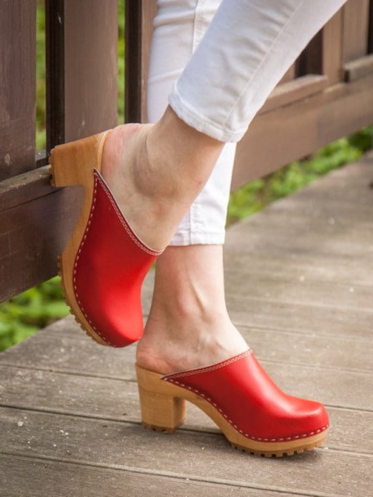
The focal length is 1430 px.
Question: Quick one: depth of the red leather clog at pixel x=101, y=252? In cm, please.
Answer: 155.7 centimeters

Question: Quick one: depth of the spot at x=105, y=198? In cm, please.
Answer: 155.5 centimeters

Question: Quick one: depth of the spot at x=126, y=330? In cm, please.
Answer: 158.3 centimeters

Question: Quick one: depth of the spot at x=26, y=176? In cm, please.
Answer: 168.8 centimeters

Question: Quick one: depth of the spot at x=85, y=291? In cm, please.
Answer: 156.4 centimeters

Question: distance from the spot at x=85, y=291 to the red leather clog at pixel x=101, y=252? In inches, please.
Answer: 1.9 inches

